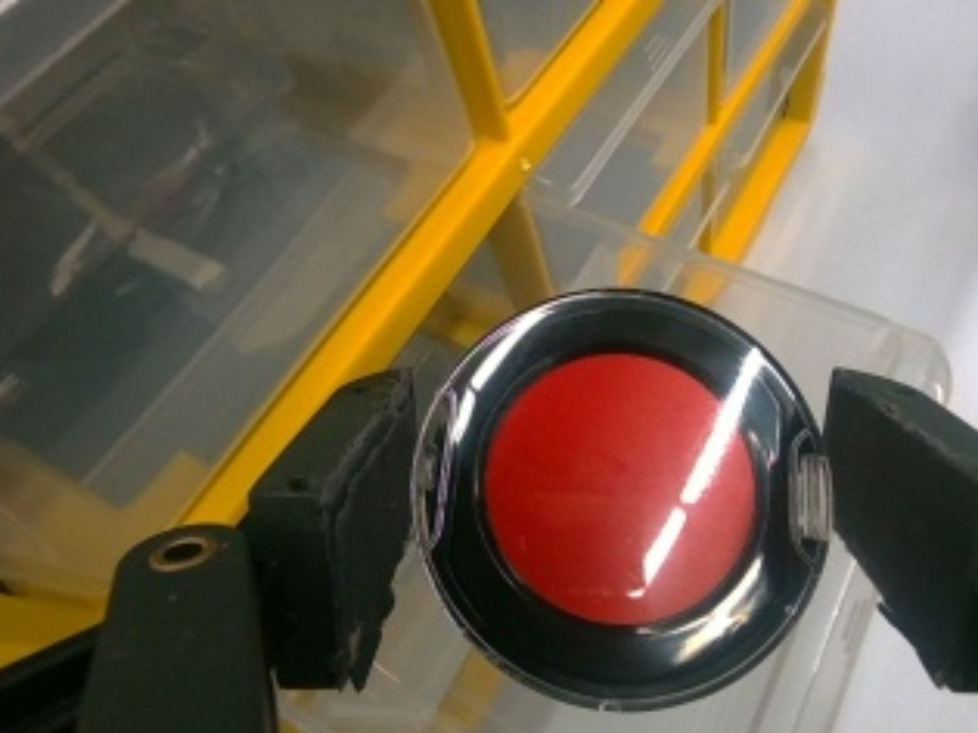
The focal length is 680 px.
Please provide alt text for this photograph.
A round compact with a clear lid sits between two dark gripper fingers in front of a rack of transparent drawers.
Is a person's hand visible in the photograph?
No, no person's hand is visible in the photograph.
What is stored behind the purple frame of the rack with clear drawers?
The frame is yellow, not purple.
Can you estimate how wide the round red-centered disc at (619,492) actually is? (Unit: centimetres) Round it. Spell it out.
three centimetres
